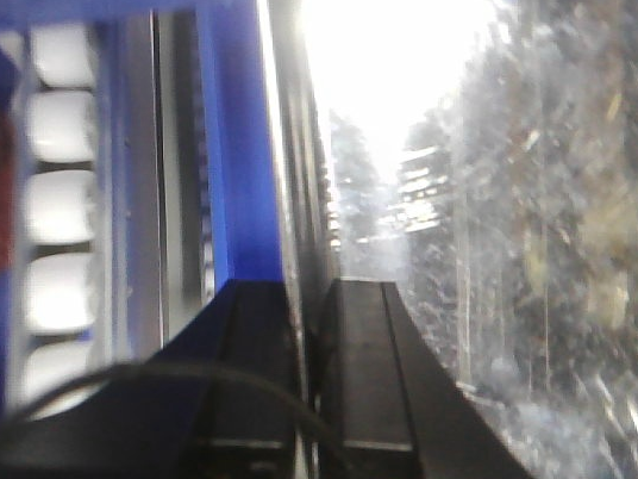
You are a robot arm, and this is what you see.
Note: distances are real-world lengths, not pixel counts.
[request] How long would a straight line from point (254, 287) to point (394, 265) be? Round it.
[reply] Approx. 5 centimetres
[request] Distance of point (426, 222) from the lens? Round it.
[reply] Approx. 16 centimetres
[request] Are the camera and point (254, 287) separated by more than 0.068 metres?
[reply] Yes
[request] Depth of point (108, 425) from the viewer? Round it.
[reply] Approx. 7 centimetres
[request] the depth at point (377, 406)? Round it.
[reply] Approx. 8 centimetres
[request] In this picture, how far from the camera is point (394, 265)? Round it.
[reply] Approx. 16 centimetres
